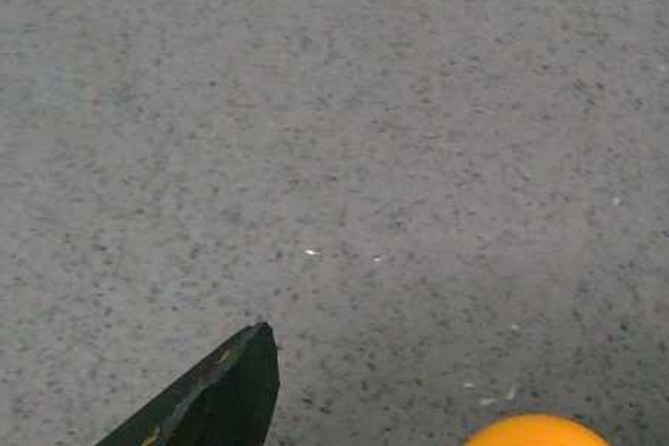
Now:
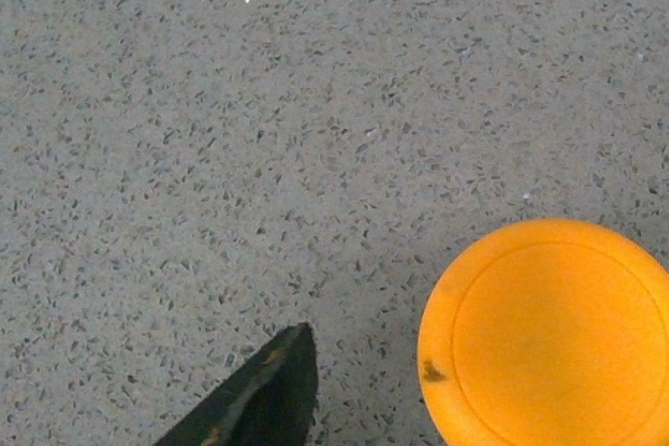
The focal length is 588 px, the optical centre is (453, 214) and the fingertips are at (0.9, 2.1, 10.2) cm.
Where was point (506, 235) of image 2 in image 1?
[506, 431]
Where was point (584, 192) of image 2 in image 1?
[564, 326]
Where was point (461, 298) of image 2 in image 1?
out of view
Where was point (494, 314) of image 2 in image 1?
out of view
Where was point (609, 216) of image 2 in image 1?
[585, 349]
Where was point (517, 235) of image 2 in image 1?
[513, 432]
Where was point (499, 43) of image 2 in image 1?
[495, 179]
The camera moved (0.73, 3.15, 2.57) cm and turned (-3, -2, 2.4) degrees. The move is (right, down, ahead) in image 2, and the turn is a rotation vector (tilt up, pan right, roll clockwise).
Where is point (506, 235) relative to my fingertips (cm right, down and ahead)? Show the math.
Same point in image 1: (506, 431)
Lens distortion: small
With the camera's turn undone = (506, 431) rotated by (3, 2, -2.4) degrees = (534, 395)
Shift in y = 395 − 235 = 160 px
Pixels from centre = 395 − 214 = 181 px
Depth = (focal length × move down − pixels from centre × move ahead) ÷ shift = (588 × 3.15 − 181 × 2.57) ÷ 160 = (1852.2 − 465.17) ÷ 160 = 1387.03 ÷ 160 = 8.7 cm
Right of the camera = (x − centre x) × depth ÷ focal length = (506 − 453) × 8.7 ÷ 588 = 0.8 cm
Down from the camera = (y − centre y) × depth ÷ focal length = (235 − 214) × 8.7 ÷ 588 = 0.3 cm
From the fingertips = (right, down, depth) − fingertips = (0.8, 0.3, 8.7) − (0.9, 2.1, 10.2) = (-0.1, -1.8, -1.5) cm
Between the fingers? no
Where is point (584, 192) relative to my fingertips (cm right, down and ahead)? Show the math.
Same point in image 1: (564, 326)
Lens distortion: small
With the camera's turn undone = (564, 326) rotated by (3, 2, -2.4) degrees = (588, 290)
Shift in y = 290 − 192 = 98 px
Pixels from centre = 290 − 214 = 76 px
Depth = (focal length × move down − pixels from centre × move ahead) ÷ shift = (588 × 3.15 − 76 × 2.57) ÷ 98 = (1852.2 − 195.32) ÷ 98 = 1656.88 ÷ 98 = 16.9 cm
Right of the camera = (x − centre x) × depth ÷ focal length = (584 − 453) × 16.9 ÷ 588 = 3.8 cm
Down from the camera = (y − centre y) × depth ÷ focal length = (192 − 214) × 16.9 ÷ 588 = -0.6 cm
From the fingertips = (right, down, depth) − fingertips = (3.8, -0.6, 16.9) − (0.9, 2.1, 10.2) = (2.9, -2.7, 6.7) cm
Between the fingers? no
